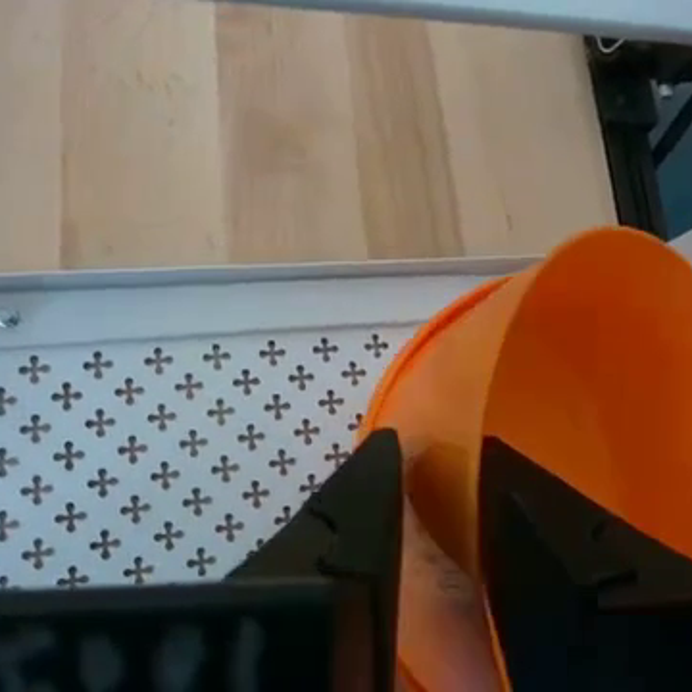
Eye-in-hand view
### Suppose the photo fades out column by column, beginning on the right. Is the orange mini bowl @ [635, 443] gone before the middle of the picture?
yes

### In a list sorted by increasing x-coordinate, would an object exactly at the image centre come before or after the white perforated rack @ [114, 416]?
after

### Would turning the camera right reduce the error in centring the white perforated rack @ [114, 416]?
no

